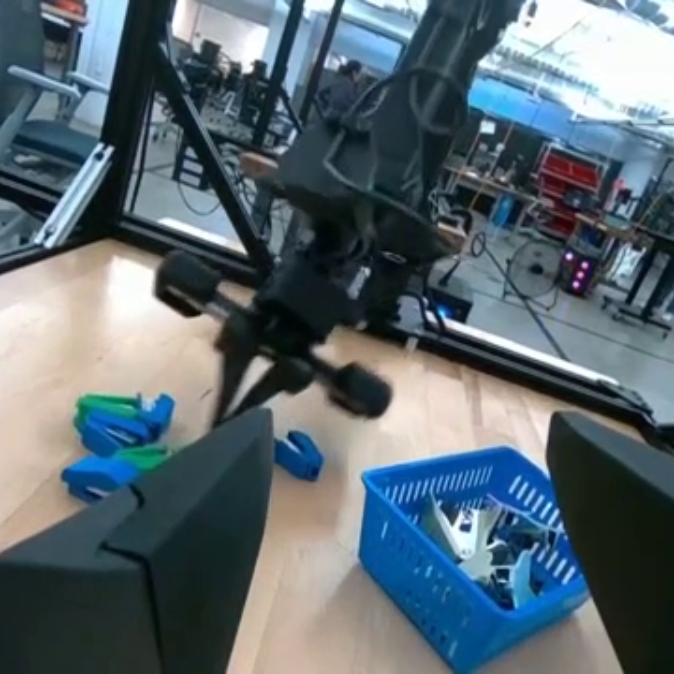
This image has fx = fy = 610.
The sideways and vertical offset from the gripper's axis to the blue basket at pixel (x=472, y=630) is 4.3 cm right and 18.2 cm down.
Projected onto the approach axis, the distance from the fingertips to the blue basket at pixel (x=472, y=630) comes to 13.1 cm.
